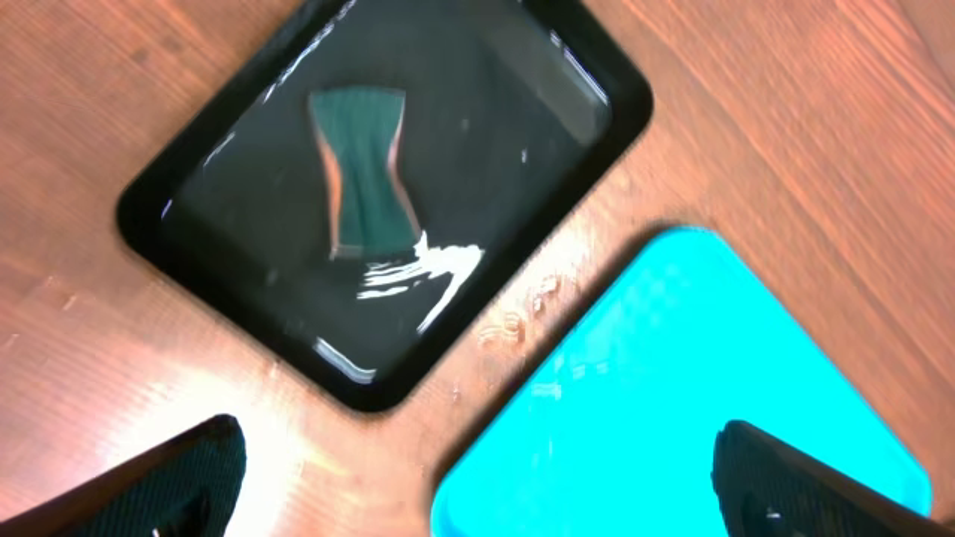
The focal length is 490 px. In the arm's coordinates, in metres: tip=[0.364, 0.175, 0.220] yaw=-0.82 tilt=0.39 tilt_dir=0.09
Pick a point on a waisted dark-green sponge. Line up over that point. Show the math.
Waisted dark-green sponge: pixel (361, 172)
Where the gripper would land: (391, 268)
Error right in the picture: about -0.017 m
Error up in the picture: about 0.061 m
Picture right, in the arm's axes = (cos(yaw), sin(yaw)) = (cos(-0.82), sin(-0.82)) = (0.682, -0.731)
Picture up, in the arm's axes = (-sin(yaw), cos(yaw)) = (0.731, 0.682)
Move = error right * picture right + error up * picture up = -0.017 * (0.682, -0.731) + 0.061 * (0.731, 0.682) = (0.033, 0.054) m
Target = tip + move = (0.364, 0.175) + (0.033, 0.054) = (0.397, 0.229) m
Length of the move = sqrt(0.033^2 + 0.054^2) = 0.063 m
Lined up already (within 0.02 m)? 0.063 >= 0.02, so no
